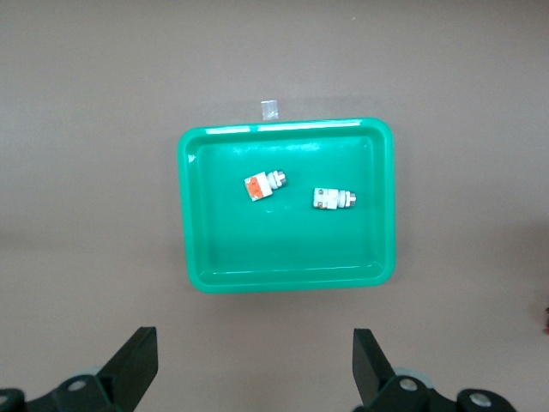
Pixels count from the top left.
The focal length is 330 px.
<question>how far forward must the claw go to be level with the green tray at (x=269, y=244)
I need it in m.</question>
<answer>0.386</answer>
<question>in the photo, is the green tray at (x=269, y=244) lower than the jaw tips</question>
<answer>no</answer>
